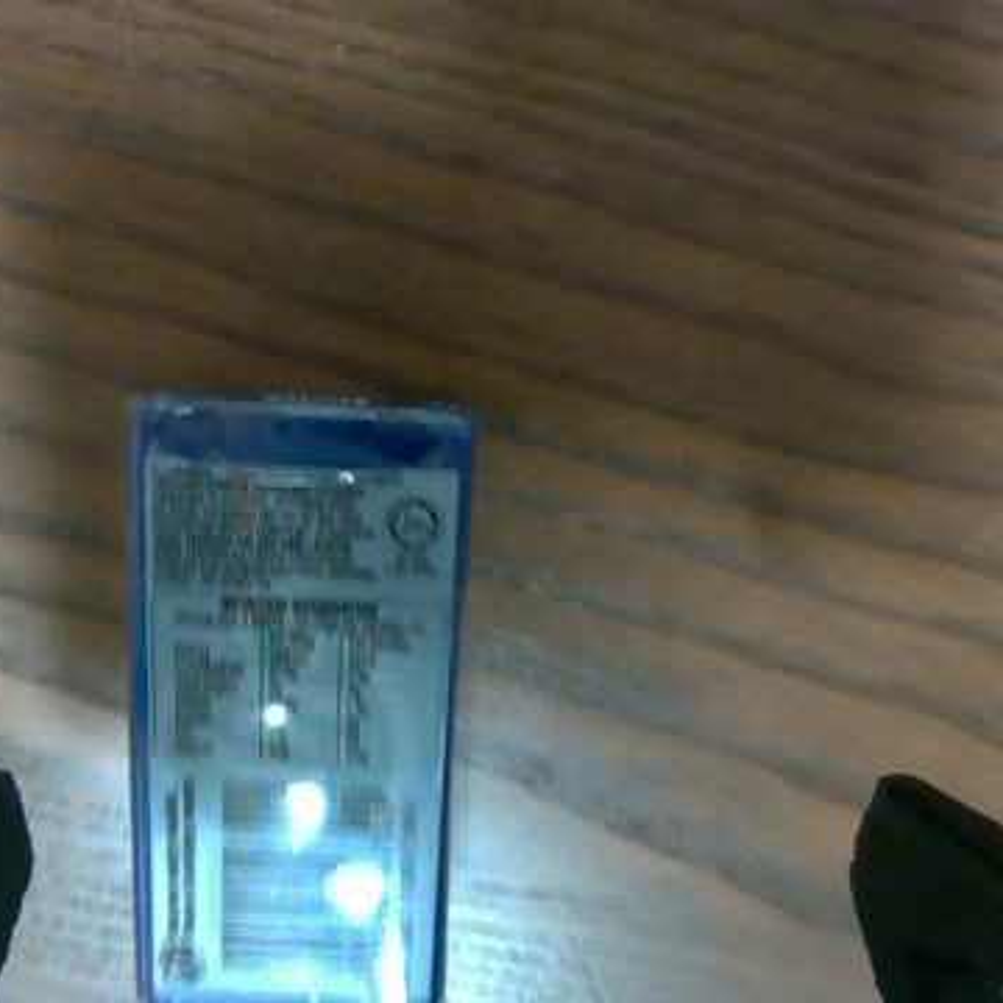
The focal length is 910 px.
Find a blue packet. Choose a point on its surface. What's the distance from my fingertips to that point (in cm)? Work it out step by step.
Where the fingertips would meet: pixel (424, 823), depth ~ 9.5 cm
Blue packet: pixel (299, 533), depth ~ 10.1 cm
Forward = object depth - fingertip depth = 10.1 - 9.5 = 0.6 cm
Right of the fingertips ~ -1.4 cm
Down from the fingertips ~ -3.0 cm
Total distance = sqrt(forward**2 + right**2 + down**2) = sqrt(0.6**2 + (-1.4)**2 + (-3.0)**2) = 3.4 cm
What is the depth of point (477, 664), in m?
0.129
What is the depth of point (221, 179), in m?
0.117
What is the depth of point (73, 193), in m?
0.117
